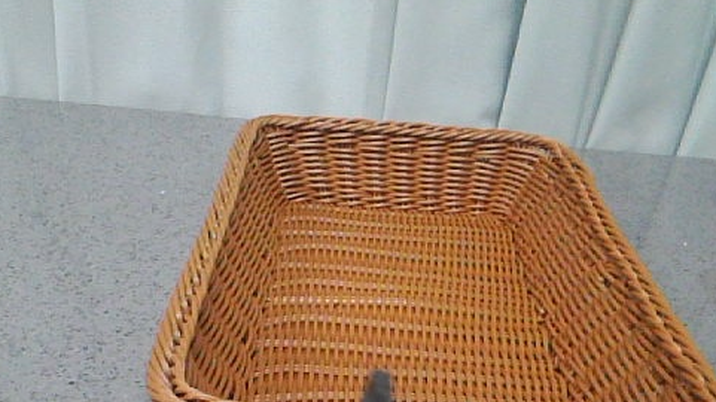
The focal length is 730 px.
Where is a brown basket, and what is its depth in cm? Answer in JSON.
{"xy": [459, 259], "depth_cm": 50.1}
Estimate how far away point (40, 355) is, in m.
0.396
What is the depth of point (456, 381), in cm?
39.2
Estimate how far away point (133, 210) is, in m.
0.543
